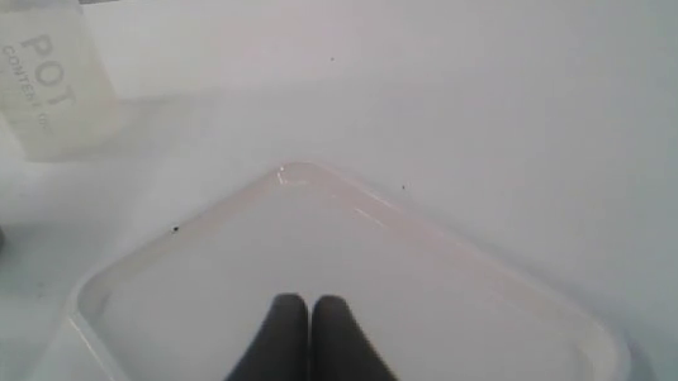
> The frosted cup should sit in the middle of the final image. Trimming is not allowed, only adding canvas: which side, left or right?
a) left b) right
a
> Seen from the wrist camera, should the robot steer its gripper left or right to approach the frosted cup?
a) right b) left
b
